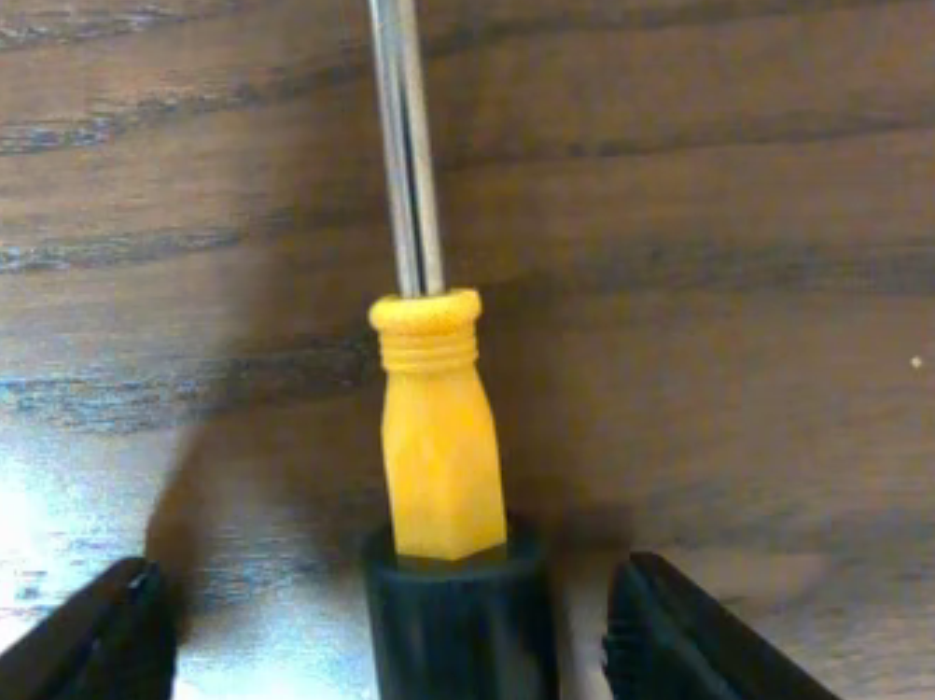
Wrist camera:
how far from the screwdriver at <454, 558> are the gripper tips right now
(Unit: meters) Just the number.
0.016
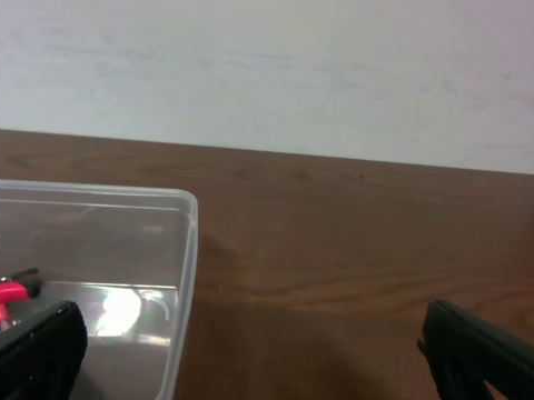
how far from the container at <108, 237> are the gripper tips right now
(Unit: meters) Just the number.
0.233
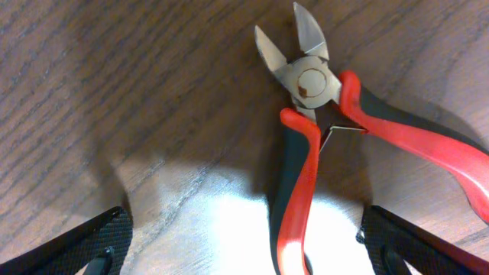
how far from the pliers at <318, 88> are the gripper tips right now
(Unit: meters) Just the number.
0.058
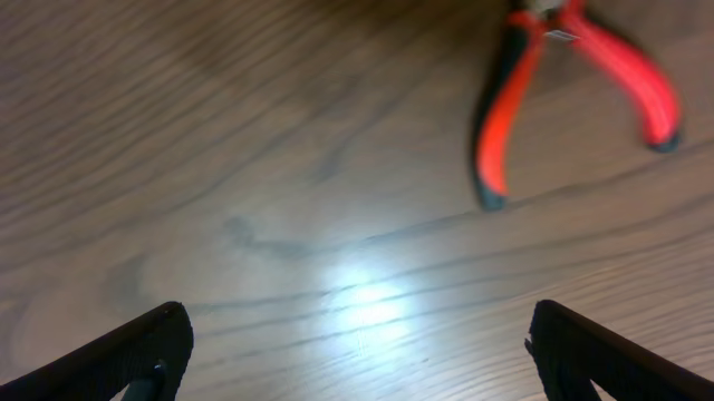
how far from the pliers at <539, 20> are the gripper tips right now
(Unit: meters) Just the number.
0.133
